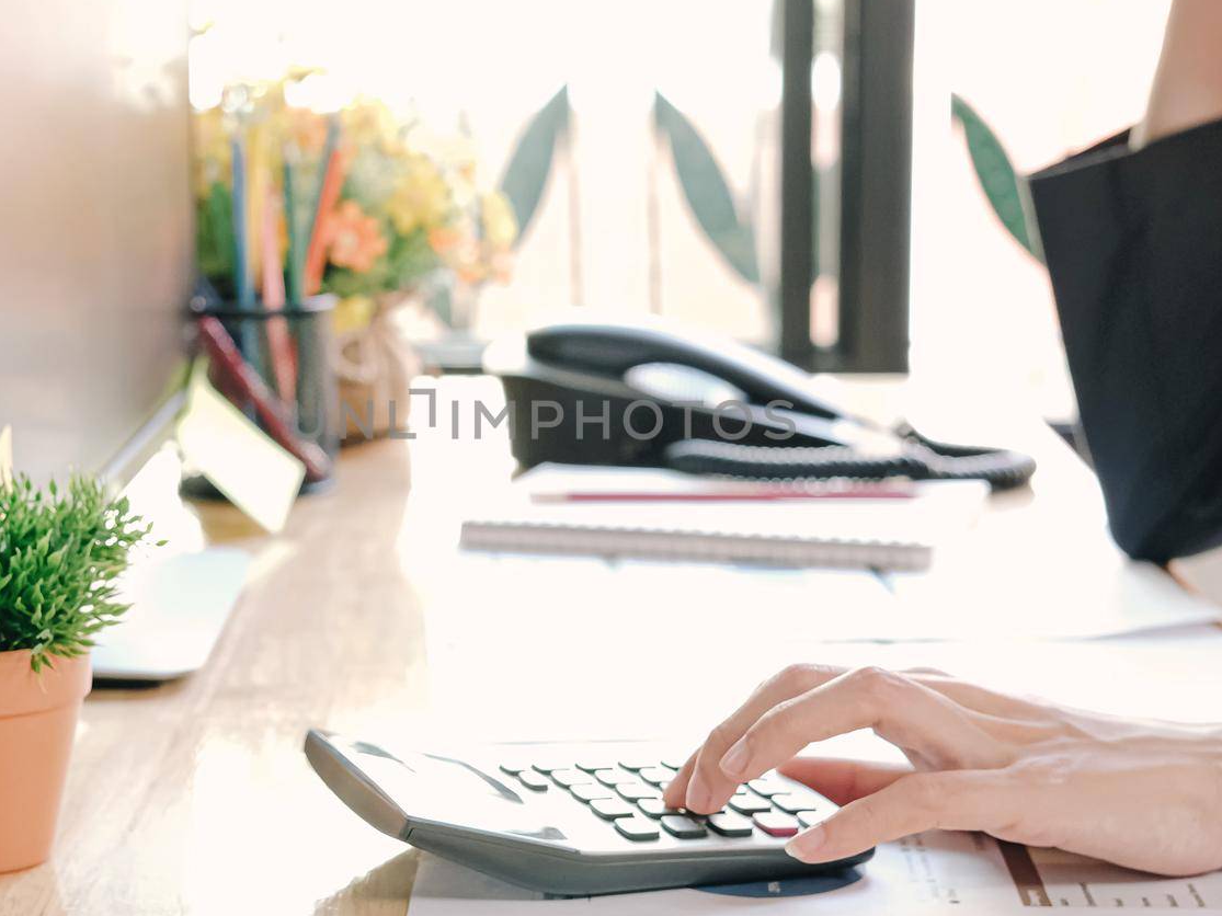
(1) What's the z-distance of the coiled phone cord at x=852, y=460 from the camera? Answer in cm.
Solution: That's 103.4 centimeters.
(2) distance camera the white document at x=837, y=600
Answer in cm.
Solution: It's 87.9 centimeters away.
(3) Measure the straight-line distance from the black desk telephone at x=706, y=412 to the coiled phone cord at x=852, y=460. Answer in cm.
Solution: It's about 7.6 centimeters.
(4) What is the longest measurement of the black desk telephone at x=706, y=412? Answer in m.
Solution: I'd guess 0.258 meters.
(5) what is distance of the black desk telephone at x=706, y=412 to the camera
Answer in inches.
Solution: Its depth is about 42.3 inches.
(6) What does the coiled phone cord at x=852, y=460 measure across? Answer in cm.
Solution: It's about 1.2 centimeters across.
